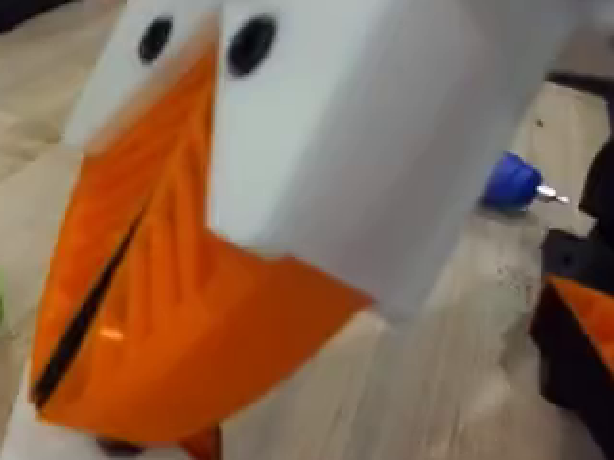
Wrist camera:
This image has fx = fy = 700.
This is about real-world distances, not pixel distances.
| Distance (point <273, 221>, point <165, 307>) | 1.2 in. |
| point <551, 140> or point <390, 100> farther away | Point <551, 140>. |
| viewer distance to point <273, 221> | 4.2 in. |
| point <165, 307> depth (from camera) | 4.8 in. |
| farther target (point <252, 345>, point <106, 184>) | Point <106, 184>. |
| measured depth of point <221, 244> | 4.6 in. |
